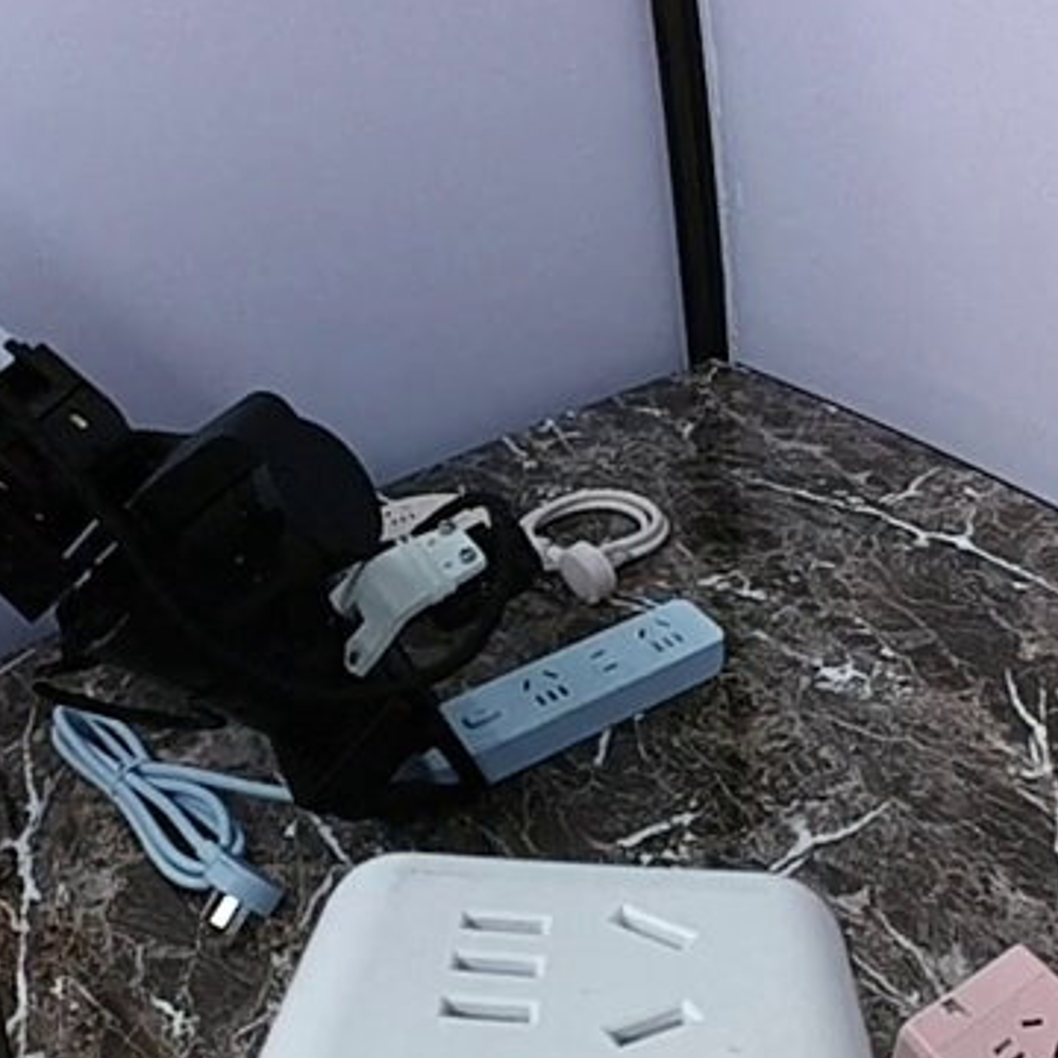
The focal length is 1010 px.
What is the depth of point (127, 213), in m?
0.61
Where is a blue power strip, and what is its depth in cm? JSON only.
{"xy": [618, 674], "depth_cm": 51.8}
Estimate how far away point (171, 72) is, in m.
0.58
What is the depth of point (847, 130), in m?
0.67
